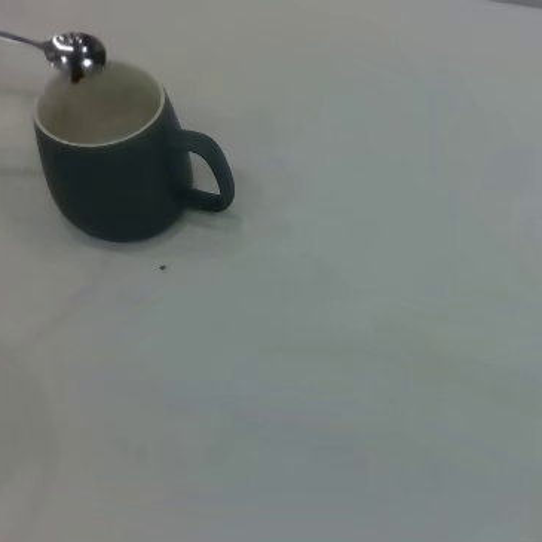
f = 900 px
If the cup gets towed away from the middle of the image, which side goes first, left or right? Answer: Left.
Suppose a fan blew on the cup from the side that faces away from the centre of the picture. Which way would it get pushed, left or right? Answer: Right.
